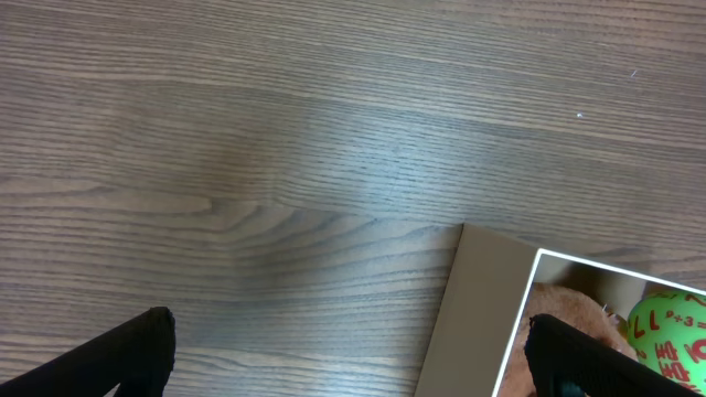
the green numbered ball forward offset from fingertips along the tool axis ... 10.2 centimeters.
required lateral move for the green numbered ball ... Right.
